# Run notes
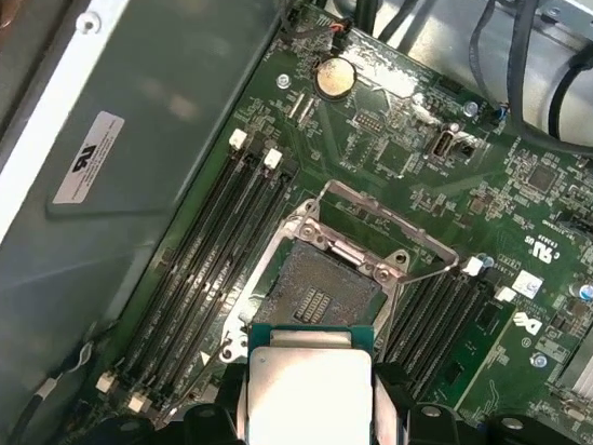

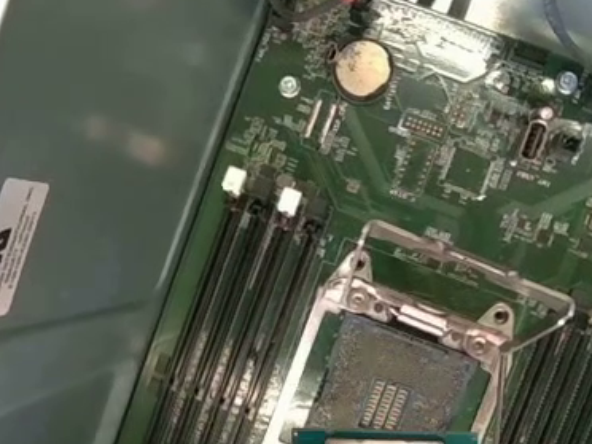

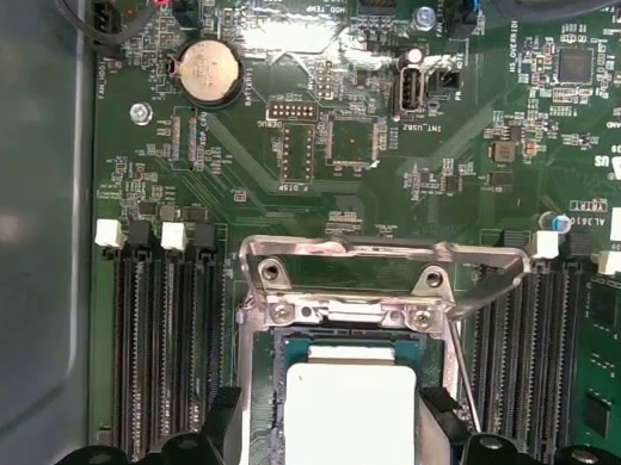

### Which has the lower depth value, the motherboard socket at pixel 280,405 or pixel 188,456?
pixel 188,456

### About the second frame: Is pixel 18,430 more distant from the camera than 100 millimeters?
Yes.

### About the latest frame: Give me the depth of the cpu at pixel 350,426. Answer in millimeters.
156

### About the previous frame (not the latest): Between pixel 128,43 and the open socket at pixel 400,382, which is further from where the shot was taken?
open socket at pixel 400,382

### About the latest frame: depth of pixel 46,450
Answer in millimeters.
146

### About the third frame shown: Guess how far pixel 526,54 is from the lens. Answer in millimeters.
159

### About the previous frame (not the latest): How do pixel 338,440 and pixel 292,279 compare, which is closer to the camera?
pixel 338,440

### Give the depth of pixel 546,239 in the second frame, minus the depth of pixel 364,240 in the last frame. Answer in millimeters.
61

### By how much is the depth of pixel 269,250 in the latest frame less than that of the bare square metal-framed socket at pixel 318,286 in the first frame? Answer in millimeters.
71

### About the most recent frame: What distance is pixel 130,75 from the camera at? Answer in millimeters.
159

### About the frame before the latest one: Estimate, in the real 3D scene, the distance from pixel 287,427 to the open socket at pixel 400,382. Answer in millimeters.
46

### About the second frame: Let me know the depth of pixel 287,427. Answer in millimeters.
233

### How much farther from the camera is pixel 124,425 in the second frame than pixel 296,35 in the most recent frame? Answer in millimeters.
83

